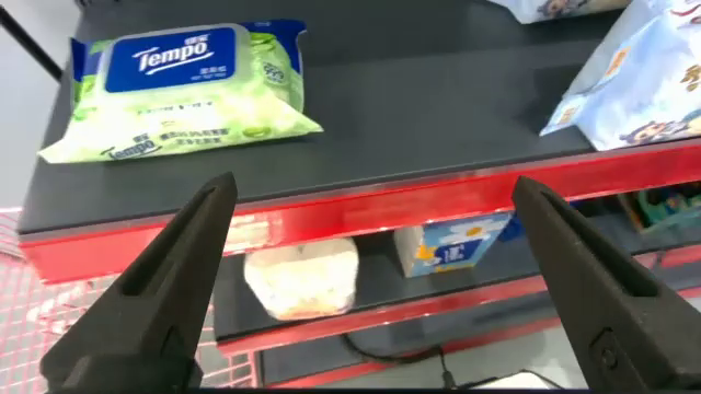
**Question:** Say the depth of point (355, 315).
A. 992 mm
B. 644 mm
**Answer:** B

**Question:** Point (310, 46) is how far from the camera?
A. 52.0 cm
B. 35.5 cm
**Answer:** B

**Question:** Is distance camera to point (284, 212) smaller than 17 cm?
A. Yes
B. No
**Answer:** B

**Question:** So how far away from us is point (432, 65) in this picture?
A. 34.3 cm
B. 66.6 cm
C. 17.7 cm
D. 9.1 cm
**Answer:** A

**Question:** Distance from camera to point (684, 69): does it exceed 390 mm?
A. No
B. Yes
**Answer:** A

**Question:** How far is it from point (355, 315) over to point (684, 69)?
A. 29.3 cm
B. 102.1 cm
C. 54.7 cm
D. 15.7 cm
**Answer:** C

